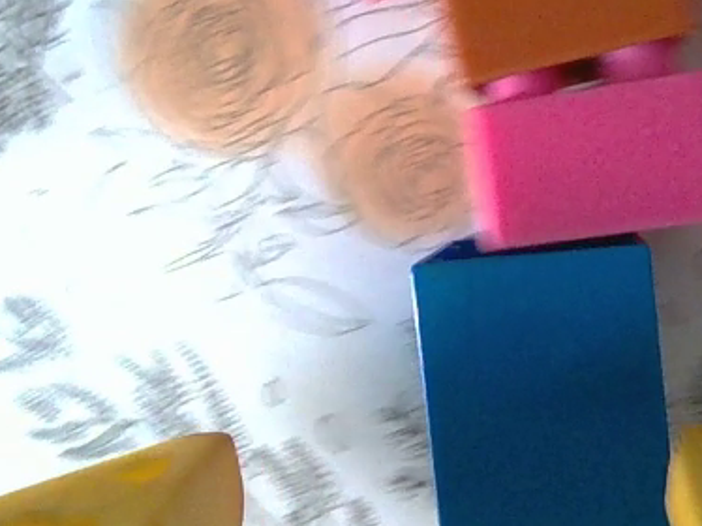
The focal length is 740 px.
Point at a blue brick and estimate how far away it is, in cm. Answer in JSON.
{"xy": [539, 376], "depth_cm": 9.5}
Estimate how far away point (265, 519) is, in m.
0.137
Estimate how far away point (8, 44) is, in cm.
14.3
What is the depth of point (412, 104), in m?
0.130
